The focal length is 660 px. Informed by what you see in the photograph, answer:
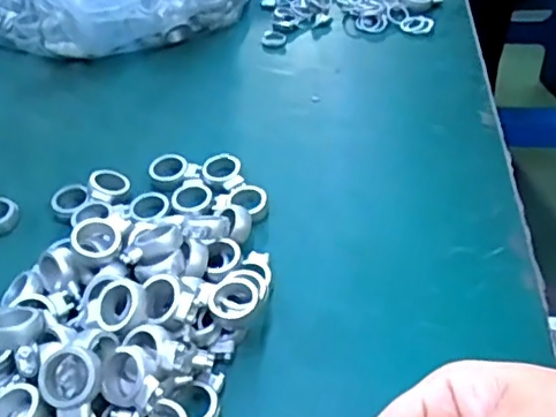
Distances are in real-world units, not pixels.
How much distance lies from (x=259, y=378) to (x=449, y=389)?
109mm

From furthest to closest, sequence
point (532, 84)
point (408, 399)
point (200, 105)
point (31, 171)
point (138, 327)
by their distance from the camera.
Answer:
point (532, 84), point (200, 105), point (31, 171), point (138, 327), point (408, 399)

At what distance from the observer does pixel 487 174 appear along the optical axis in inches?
16.66

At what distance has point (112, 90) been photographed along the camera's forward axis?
0.540 meters

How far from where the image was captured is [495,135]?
0.448 metres

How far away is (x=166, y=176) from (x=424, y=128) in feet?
0.599

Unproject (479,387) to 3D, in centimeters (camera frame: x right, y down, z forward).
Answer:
(7.8, 6.9, 25.3)

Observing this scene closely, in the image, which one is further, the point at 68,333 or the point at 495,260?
the point at 495,260

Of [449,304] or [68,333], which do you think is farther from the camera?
[449,304]

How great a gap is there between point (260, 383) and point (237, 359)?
1.8cm

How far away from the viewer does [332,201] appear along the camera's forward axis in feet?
1.393

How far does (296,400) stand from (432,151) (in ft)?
0.677

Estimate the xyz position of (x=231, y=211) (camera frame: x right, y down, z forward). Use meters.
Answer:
(-0.027, 0.002, 0.391)

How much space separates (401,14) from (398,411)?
399mm

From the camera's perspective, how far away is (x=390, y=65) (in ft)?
1.724

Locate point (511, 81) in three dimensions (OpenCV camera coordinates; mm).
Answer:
(586, -319, 1637)

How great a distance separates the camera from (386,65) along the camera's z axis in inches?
20.73

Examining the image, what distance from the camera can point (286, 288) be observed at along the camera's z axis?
0.372m

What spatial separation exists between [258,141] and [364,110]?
0.274 feet

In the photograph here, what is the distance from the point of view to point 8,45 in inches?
23.22

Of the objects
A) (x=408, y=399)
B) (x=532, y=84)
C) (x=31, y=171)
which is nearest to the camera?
(x=408, y=399)

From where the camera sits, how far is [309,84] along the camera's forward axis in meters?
0.514
